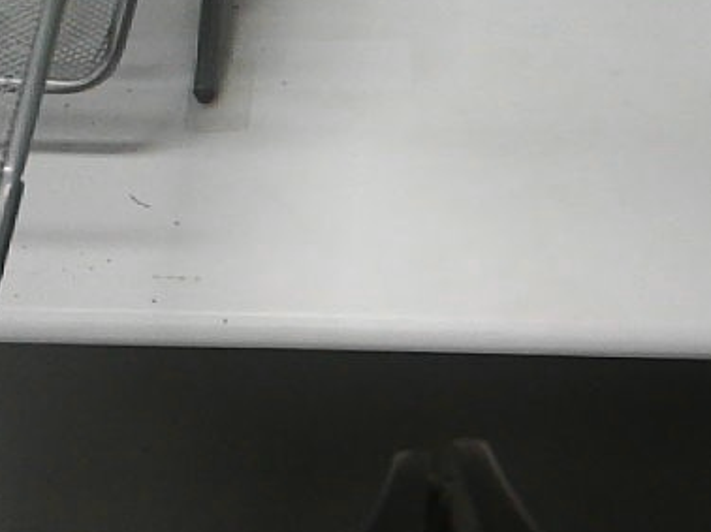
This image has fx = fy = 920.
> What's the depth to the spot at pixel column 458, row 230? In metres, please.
Approximately 0.405 metres.
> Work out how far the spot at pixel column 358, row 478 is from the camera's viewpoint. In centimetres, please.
106.7 centimetres from the camera.
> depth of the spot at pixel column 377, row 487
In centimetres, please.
105.9 centimetres from the camera.
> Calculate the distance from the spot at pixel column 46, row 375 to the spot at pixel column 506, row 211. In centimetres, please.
It's about 81.8 centimetres.
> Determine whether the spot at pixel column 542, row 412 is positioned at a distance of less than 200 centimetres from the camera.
Yes.
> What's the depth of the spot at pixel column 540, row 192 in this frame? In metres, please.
Close to 0.409 metres.
